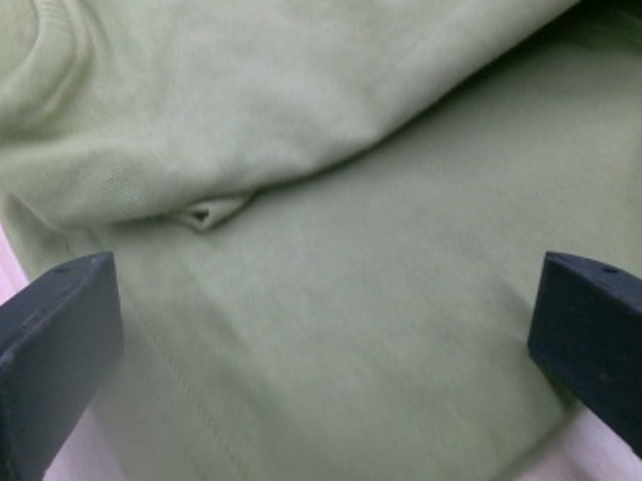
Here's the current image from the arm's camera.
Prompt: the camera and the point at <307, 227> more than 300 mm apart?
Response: No

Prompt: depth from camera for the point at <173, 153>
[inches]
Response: About 4.0 in

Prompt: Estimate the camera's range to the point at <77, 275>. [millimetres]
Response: About 72 mm

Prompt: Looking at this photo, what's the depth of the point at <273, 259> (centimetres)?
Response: About 11.0 cm

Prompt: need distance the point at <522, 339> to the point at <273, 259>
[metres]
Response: About 0.059 m

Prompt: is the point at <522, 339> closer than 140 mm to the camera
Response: Yes

